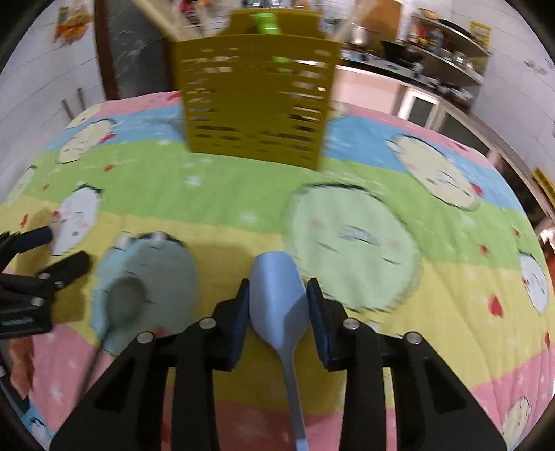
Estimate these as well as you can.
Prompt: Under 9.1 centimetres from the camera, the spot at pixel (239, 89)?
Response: No

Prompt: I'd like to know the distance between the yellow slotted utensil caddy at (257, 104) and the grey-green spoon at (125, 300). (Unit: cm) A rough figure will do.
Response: 19 centimetres

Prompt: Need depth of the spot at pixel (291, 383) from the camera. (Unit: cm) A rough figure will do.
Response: 8 centimetres

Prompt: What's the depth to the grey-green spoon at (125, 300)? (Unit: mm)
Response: 114 millimetres

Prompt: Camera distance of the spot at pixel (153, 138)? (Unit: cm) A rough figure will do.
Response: 23 centimetres

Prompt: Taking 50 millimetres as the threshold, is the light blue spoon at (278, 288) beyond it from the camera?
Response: Yes

